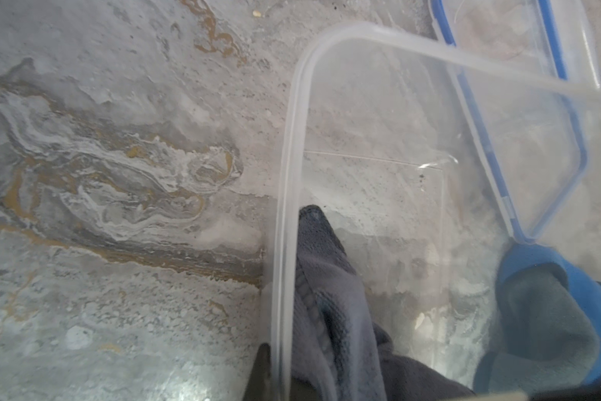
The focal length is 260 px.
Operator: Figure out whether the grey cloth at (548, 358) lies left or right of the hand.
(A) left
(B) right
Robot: B
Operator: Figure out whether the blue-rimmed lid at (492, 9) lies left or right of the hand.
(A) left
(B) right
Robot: B
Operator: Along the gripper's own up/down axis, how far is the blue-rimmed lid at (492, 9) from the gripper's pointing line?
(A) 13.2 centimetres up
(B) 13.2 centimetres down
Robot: A
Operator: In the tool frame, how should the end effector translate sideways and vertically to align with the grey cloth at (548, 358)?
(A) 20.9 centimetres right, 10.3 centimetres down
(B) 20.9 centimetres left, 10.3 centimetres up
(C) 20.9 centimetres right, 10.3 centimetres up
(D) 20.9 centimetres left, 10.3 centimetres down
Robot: A
